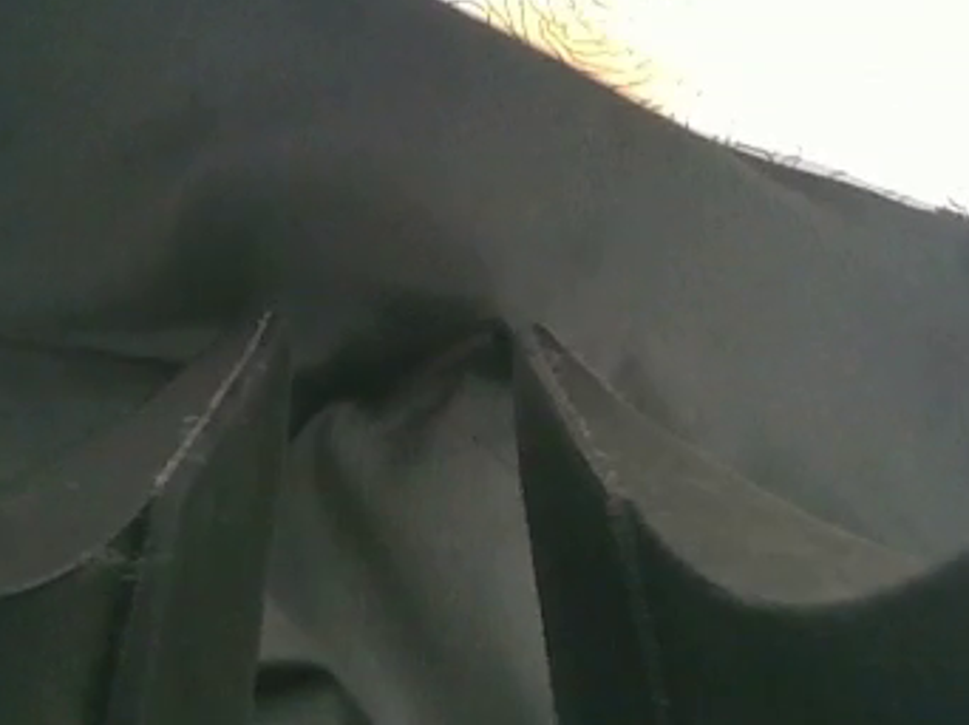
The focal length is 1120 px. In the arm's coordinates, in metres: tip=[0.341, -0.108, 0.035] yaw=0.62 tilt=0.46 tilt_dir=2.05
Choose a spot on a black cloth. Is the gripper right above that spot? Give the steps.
Black cloth: pixel (1, 114)
Where the gripper would land: (389, 315)
Error right in the picture ≈ -0.050 m
Error up in the picture ≈ 0.030 m
Picture right, in the arm's axes = (cos(yaw), sin(yaw)) = (cos(0.62), sin(0.62)) = (0.814, 0.581)
Picture up, in the arm's axes = (-sin(yaw), cos(yaw)) = (-0.581, 0.814)
Move = error right * picture right + error up * picture up = -0.050 * (0.814, 0.581) + 0.030 * (-0.581, 0.814) = (-0.058, -0.005) m
Goal = tip + move = (0.341, -0.108) + (-0.058, -0.005) = (0.283, -0.113) m
Distance to move = sqrt((-0.058)^2 + (-0.005)^2) = 0.058 m
Lined up (within 0.02 m)? 0.058 >= 0.02, so no
